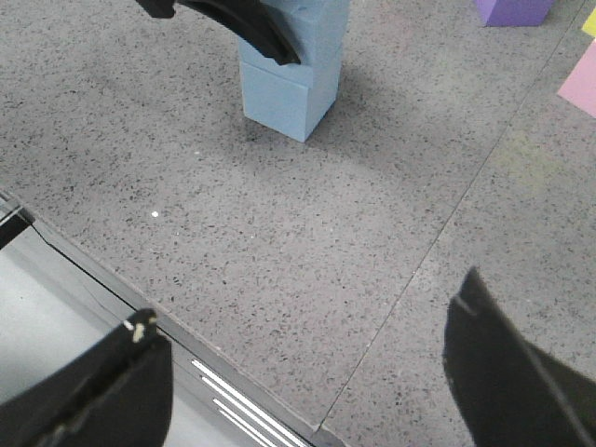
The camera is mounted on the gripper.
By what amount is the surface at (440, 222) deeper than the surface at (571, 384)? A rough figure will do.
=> approx. 27 cm
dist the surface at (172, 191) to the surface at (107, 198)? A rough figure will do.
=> approx. 5 cm
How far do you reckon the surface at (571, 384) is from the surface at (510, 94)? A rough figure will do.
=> approx. 40 cm
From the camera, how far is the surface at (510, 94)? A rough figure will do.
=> approx. 42 cm
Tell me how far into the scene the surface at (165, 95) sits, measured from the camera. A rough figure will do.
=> approx. 40 cm
